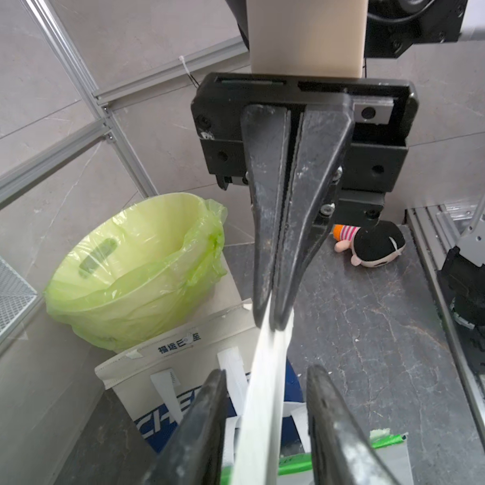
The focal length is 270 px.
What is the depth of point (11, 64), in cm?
54.5
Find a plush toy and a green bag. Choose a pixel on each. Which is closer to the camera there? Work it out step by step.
Plush toy: at (376, 243), depth ≈ 59.4 cm
Green bag: at (138, 273), depth ≈ 35.2 cm
Depths: 35.2 < 59.4
Closer: green bag
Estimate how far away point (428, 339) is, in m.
0.489
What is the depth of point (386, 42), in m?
0.178
